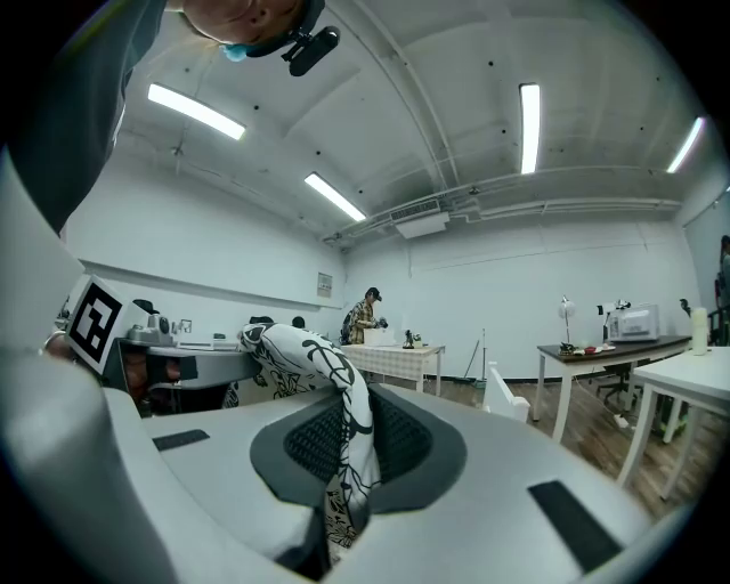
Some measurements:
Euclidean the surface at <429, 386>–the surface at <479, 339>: 1.18 m
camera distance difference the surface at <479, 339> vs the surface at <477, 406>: 0.94 m
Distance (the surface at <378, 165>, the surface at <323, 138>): 0.95 m
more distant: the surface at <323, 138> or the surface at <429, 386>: the surface at <429, 386>
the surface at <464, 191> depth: 2.49 m
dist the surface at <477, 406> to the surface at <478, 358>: 1.10 m
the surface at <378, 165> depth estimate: 2.37 m
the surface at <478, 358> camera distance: 2.53 m
